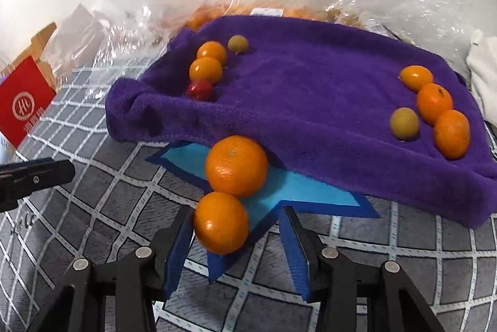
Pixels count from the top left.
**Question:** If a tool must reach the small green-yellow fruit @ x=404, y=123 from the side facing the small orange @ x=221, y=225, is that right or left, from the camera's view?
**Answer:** Left.

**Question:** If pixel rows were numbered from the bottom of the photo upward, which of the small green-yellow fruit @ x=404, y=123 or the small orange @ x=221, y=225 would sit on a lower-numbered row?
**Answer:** The small orange.

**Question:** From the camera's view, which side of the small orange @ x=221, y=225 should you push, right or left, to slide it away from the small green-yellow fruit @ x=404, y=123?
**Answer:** Right.

